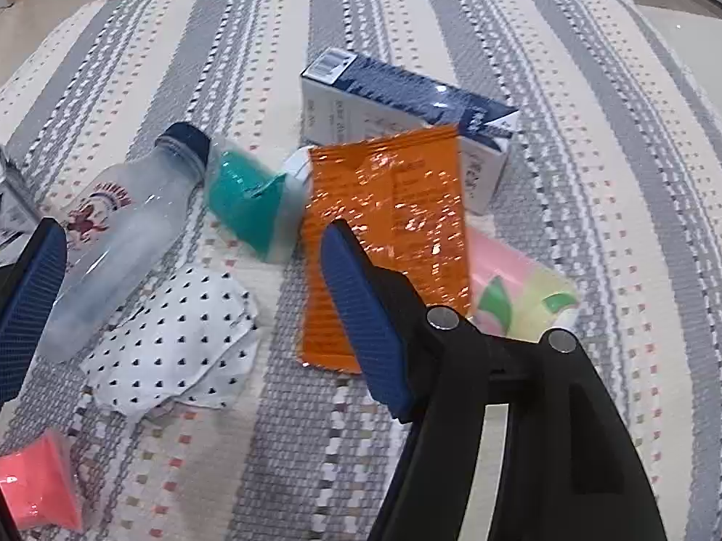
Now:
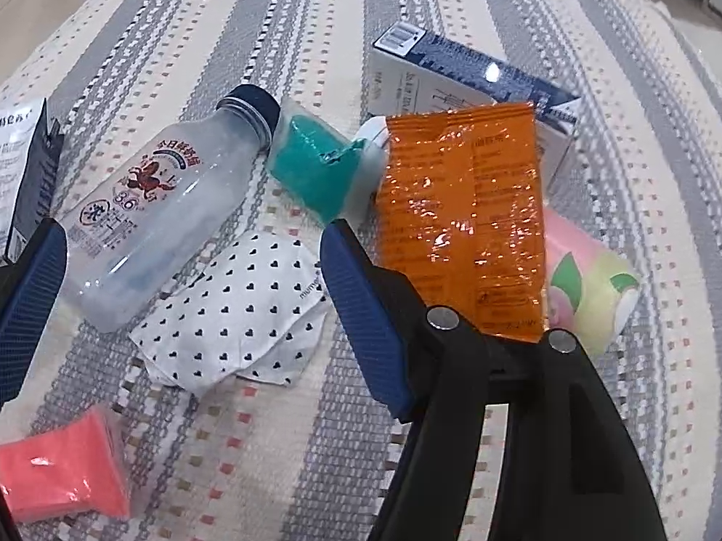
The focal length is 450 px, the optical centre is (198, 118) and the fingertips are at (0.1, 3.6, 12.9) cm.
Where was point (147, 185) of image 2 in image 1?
[83, 227]
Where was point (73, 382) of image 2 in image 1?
[34, 409]
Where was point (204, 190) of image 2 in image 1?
[144, 225]
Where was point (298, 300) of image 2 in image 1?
[229, 330]
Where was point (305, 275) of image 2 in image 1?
[234, 306]
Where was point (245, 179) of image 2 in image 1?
[183, 212]
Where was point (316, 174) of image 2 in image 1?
[241, 209]
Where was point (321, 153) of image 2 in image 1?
[246, 188]
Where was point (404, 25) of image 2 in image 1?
[336, 50]
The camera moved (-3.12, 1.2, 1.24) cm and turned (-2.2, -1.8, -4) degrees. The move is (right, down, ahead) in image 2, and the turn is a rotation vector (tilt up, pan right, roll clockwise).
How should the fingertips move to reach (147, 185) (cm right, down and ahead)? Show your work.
Same point in image 1: (83, 227)
Lens distortion: too large to triangulate
Depth by eye ≈ 21.8 cm
Right of the camera = (x - centre x) * depth / focal length = (147 - 198) * 21.8 / 450 = -2.5 cm
Down from the camera = (y - centre y) * depth / focal length = (185 - 118) * 21.8 / 450 = 3.2 cm
From the fingertips = (right, down, depth) - fingertips = (-2.5, 3.2, 21.8) - (0.1, 3.6, 12.9) = (-2.6, -0.4, 8.9) cm
Between the fingers? no
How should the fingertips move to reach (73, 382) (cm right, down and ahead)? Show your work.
Same point in image 1: (34, 409)
Lens distortion: too large to triangulate
Depth by eye ≈ 18.8 cm
Right of the camera ≈ -6.1 cm
Down from the camera ≈ 13.0 cm
From the fingertips = (right, down, depth) - fingertips = (-6.1, 13.0, 18.8) - (0.1, 3.6, 12.9) = (-6.2, 9.4, 5.9) cm
Between the fingers? no
